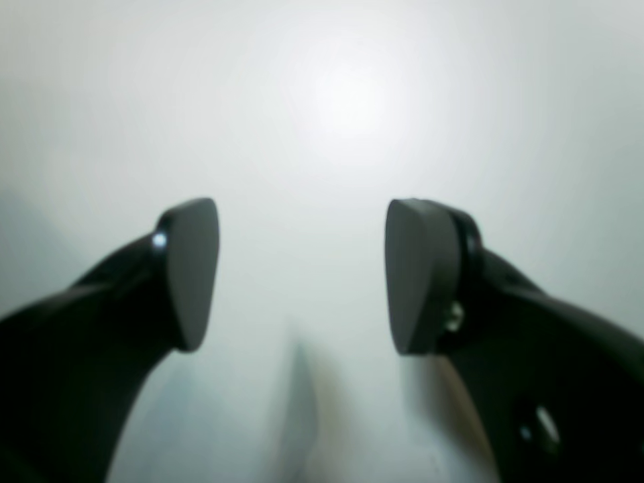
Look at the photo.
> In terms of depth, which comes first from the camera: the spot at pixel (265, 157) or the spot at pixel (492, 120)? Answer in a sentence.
Of the spot at pixel (265, 157) and the spot at pixel (492, 120), the one in front from the camera's view is the spot at pixel (492, 120).
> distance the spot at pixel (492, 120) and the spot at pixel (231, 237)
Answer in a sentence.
The estimated distance from the spot at pixel (231, 237) to the spot at pixel (492, 120) is 17.3 cm.
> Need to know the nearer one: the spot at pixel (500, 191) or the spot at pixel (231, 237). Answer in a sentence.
Of the spot at pixel (500, 191) and the spot at pixel (231, 237), the camera is closer to the spot at pixel (500, 191).
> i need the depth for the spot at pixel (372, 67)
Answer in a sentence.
The spot at pixel (372, 67) appears at a camera distance of 23.0 cm.
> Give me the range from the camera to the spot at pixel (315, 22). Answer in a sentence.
The spot at pixel (315, 22) has a depth from the camera of 24.2 cm.
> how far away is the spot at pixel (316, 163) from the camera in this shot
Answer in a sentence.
The depth at the spot at pixel (316, 163) is 23.3 cm.
